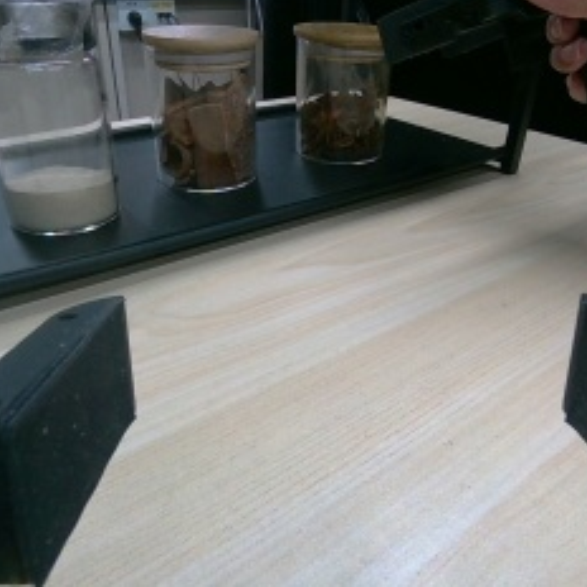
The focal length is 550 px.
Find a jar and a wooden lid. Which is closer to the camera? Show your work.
Jar: pixel (201, 56), depth ≈ 29.4 cm
Wooden lid: pixel (345, 36), depth ≈ 34.3 cm
Compare the depths: 29.4 < 34.3
Answer: jar
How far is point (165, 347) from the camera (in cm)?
21.7
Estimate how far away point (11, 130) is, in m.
0.248
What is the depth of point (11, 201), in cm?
27.0
